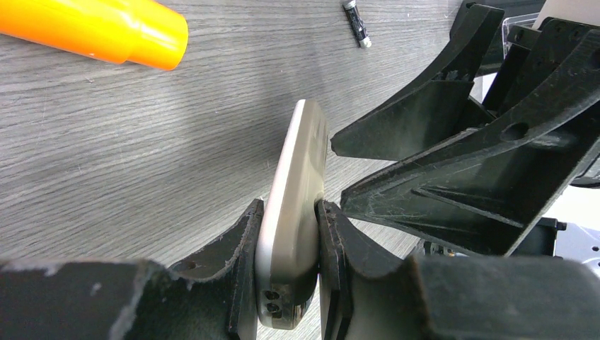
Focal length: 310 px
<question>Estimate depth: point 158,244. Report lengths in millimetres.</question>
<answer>Maybe 151 mm.</answer>
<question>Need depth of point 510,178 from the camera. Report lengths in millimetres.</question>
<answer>About 137 mm from the camera.</answer>
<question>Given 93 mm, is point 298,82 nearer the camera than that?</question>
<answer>nope</answer>
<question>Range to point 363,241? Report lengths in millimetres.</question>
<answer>The depth is 94 mm.</answer>
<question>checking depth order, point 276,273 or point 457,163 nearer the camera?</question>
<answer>Point 276,273 is the nearer one.</answer>
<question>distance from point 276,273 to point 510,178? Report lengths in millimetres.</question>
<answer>Straight line: 114 mm.</answer>
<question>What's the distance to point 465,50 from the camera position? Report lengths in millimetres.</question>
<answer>Close to 173 mm.</answer>
